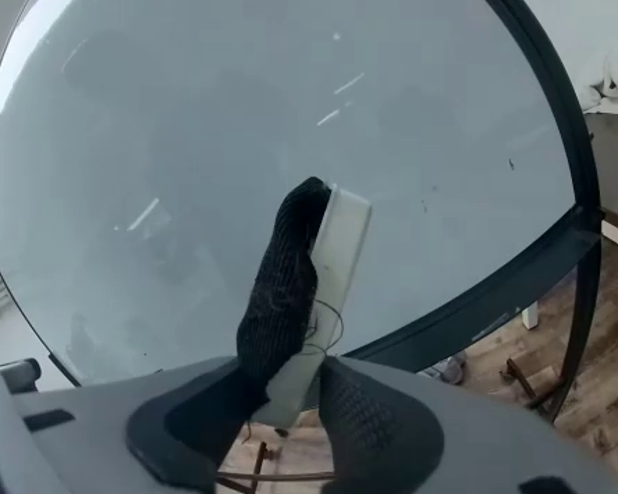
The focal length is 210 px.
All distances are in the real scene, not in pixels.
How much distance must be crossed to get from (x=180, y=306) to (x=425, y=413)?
0.778ft

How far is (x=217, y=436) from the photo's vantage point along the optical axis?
6.6cm

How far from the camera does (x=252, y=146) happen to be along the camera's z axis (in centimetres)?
14.9

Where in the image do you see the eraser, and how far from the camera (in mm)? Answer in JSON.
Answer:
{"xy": [291, 273], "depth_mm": 86}

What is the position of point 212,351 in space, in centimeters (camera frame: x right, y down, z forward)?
(-11.6, 12.7, 22.2)

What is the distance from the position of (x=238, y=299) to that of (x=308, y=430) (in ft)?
3.87

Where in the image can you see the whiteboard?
[260,61]

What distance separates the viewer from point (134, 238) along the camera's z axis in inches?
7.07

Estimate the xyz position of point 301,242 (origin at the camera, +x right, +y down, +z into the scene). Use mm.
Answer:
(-3, -2, 92)

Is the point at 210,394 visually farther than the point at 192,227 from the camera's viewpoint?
No

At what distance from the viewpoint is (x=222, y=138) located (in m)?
0.15

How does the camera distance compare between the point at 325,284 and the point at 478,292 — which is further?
the point at 478,292

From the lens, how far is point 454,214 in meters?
0.15

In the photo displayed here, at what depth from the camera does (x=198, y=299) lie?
198 mm

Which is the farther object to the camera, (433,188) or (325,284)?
(433,188)

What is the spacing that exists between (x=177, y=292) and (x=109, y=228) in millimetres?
111

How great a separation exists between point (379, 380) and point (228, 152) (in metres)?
0.17

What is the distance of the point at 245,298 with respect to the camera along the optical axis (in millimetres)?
193

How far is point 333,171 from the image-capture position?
153mm
